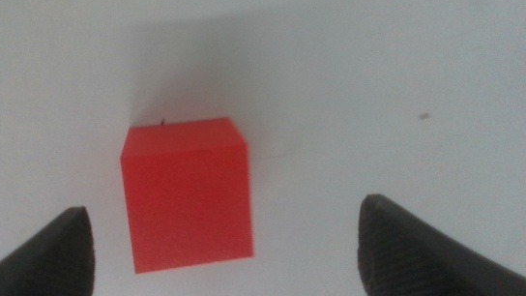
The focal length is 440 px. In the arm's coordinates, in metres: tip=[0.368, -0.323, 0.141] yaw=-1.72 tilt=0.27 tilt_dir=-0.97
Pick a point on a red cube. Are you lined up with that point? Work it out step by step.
Red cube: pixel (183, 159)
Going straight down, the gripper lands at: (203, 185)
Offset right in the image ≈ -0.007 m
Offset up in the image ≈ 0.010 m
Image right, in the arm's axes = (cos(yaw), sin(yaw)) = (cos(-1.72), sin(-1.72)) = (-0.149, -0.989)
Image up, in the arm's axes = (-sin(yaw), cos(yaw)) = (0.989, -0.149)
Move = offset right × image right + offset up × image up = -0.007 × (-0.149, -0.989) + 0.010 × (0.989, -0.149) = (0.011, 0.005) m
New position = tip + move = (0.368, -0.323) + (0.011, 0.005) = (0.379, -0.318) m
Distance to move = √(0.011² + 0.005²) = 0.012 m
Lined up (within 0.02 m)? 0.012 < 0.02, so yes
